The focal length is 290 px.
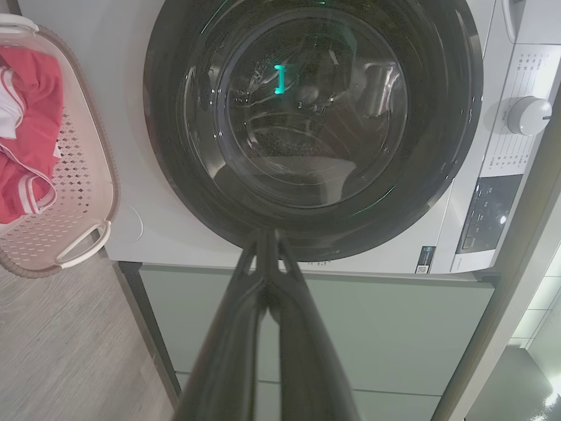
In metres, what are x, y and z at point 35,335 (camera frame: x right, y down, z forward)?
(-0.455, 0.233, 0.497)

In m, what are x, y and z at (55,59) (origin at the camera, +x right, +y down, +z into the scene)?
(-0.322, -0.216, 0.399)

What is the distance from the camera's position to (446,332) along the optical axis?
659mm

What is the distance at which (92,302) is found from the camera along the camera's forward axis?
2.128ft

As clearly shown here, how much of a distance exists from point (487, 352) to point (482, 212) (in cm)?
37.3

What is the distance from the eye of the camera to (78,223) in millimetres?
467

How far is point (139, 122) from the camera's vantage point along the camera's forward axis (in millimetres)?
495

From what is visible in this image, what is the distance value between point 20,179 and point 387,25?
1.864ft

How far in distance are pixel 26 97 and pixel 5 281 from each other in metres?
0.30

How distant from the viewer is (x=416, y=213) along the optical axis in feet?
1.54

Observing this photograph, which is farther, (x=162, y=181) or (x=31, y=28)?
(x=162, y=181)

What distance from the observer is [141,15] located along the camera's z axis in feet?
1.39

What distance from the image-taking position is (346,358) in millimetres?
744

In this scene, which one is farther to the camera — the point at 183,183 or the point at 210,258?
the point at 210,258

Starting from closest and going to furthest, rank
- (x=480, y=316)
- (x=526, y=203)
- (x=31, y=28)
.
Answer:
(x=31, y=28)
(x=526, y=203)
(x=480, y=316)

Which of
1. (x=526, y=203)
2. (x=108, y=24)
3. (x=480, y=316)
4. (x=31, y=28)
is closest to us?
(x=31, y=28)

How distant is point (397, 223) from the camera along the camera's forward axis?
48.6 centimetres

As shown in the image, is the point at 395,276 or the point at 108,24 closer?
the point at 108,24

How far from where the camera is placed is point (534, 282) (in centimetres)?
56.1

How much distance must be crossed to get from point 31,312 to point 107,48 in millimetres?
482

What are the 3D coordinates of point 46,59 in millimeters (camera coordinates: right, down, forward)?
(-330, -213, 391)

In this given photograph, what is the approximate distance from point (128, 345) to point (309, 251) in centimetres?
62.6

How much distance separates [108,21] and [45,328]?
55.8 cm
